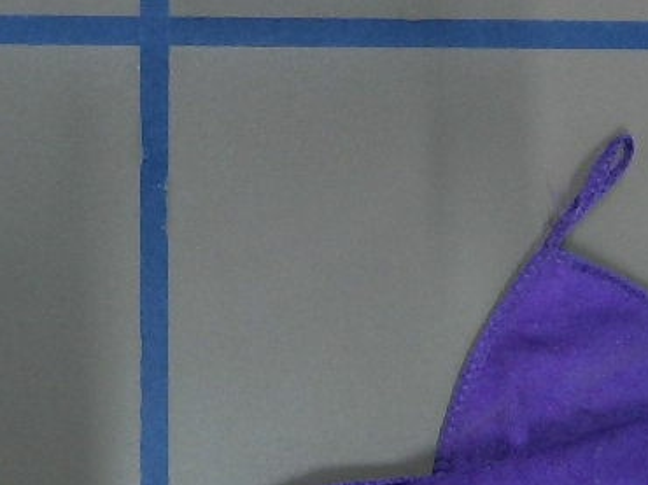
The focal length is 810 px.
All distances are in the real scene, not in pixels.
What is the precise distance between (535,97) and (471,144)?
0.028 metres

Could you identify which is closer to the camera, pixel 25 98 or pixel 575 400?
pixel 25 98

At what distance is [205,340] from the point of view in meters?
0.283

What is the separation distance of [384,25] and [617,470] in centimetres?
17.7

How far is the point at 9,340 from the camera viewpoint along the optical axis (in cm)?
27.6

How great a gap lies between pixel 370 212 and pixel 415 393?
0.067 m

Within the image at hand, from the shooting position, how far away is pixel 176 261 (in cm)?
28.1

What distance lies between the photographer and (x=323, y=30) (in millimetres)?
281

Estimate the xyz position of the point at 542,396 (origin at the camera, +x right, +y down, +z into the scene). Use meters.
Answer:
(0.078, 0.055, 0.296)

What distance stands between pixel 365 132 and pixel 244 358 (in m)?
0.090

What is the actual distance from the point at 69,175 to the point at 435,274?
0.133 m

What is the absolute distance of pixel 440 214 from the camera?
0.290 m

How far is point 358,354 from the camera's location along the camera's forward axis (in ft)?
0.952

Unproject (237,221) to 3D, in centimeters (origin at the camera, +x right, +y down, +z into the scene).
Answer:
(-3.0, -0.7, 28.2)

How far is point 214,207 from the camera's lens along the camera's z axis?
281 mm

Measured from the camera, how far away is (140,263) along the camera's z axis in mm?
279

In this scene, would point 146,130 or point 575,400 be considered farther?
point 575,400

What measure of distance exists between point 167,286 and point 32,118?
0.074 meters

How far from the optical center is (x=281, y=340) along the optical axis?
286 millimetres

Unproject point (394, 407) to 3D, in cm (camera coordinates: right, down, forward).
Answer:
(2.5, 5.9, 29.3)
